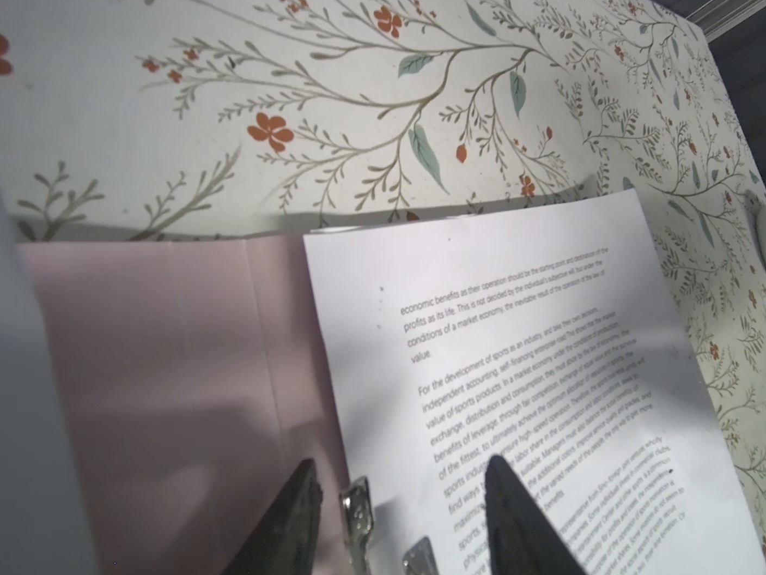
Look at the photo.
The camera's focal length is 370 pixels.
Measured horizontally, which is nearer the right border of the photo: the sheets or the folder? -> The sheets
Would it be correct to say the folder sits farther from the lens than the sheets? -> No
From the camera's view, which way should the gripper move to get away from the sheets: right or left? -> Left
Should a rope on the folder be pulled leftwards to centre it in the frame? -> No
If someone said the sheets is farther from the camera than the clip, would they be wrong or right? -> Right
